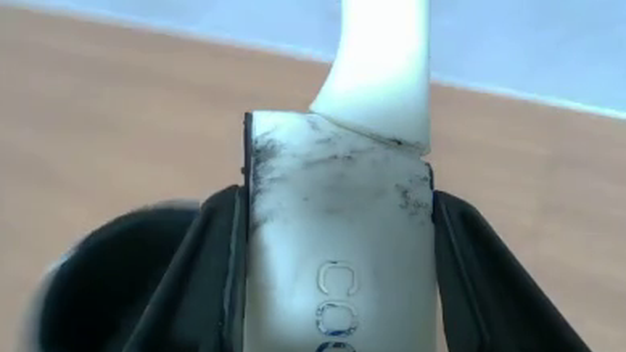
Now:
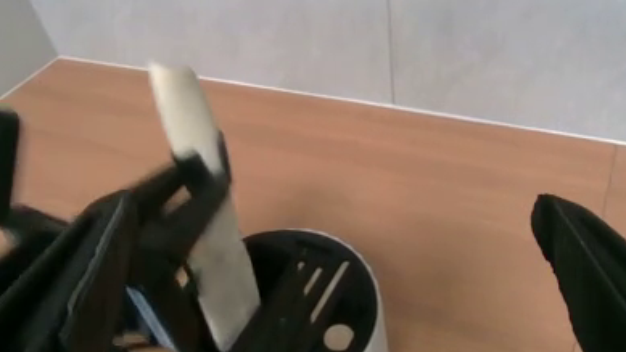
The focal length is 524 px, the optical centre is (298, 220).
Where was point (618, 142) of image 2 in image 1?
[567, 105]
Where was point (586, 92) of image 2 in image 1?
[538, 50]
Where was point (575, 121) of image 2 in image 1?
[524, 81]
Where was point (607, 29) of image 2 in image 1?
out of view
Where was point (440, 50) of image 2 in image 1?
out of view
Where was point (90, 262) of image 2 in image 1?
on the gripper
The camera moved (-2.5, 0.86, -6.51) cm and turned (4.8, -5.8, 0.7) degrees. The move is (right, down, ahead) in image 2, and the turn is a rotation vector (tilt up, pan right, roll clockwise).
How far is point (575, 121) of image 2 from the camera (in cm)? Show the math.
In image 1: (524, 81)
Lens distortion: small
Without the rotation = (524, 81) rotated by (-4.8, 5.8, -0.7) degrees = (583, 118)
Disparity in x = 583 - 575 = 8 px, too small to triangulate
Depth by eye ~ 70.9 cm
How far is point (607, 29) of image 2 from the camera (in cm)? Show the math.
In image 1: out of view, so can't triangulate
Depth by eye ~ 60.9 cm
